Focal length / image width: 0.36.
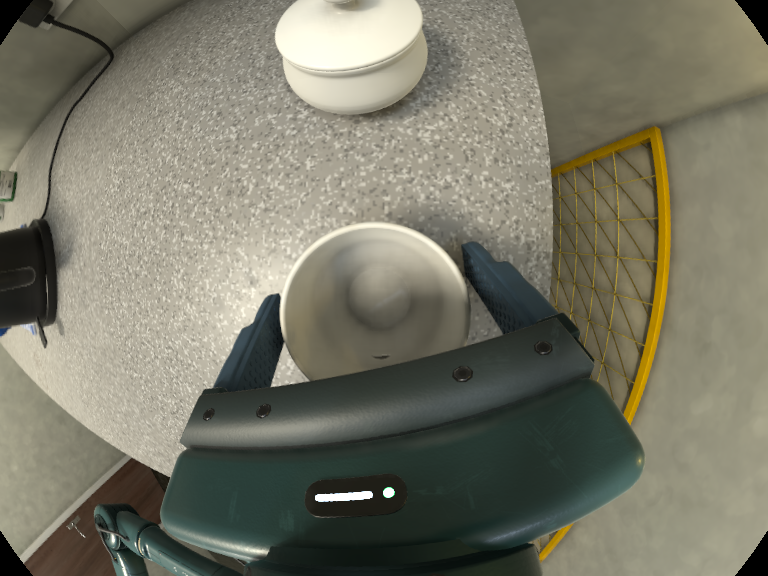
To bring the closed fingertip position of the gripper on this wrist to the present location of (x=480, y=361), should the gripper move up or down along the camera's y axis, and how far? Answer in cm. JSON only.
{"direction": "down", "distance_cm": 2.0}

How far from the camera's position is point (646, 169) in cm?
40.9

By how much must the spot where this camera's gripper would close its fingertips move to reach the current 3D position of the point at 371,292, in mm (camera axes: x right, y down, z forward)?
(-1, 5, 21)

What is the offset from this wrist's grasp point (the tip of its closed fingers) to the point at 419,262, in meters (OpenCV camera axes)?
(0.027, -0.012, 0.000)

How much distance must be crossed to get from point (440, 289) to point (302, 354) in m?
0.081

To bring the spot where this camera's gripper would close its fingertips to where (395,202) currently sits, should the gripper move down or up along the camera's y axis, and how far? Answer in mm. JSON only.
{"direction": "up", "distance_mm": 53}

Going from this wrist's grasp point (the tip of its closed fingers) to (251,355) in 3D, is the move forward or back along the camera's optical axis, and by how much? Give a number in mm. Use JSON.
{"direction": "back", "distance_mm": 46}

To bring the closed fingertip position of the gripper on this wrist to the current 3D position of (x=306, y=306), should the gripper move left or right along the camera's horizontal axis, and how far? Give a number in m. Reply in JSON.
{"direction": "left", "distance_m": 0.035}

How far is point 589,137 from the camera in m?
0.512

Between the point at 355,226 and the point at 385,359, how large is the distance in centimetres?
8.5

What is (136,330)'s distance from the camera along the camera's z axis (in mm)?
195

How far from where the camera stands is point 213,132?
165 millimetres

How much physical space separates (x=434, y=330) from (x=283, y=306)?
84 mm

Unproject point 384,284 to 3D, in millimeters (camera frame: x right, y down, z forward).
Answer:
(0, -2, 172)

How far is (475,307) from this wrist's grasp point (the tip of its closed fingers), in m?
0.077

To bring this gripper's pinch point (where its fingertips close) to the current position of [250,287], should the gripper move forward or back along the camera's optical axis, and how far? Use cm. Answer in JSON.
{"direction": "forward", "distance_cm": 3.0}

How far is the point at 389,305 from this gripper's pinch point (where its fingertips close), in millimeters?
28

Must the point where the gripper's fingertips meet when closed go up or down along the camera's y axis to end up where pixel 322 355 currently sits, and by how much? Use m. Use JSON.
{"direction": "down", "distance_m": 0.039}

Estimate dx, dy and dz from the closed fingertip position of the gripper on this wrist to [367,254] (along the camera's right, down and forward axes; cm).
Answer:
(-0.2, -1.7, 0.7)

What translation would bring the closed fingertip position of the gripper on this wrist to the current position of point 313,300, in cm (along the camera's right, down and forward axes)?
(-3.3, 1.0, 0.0)
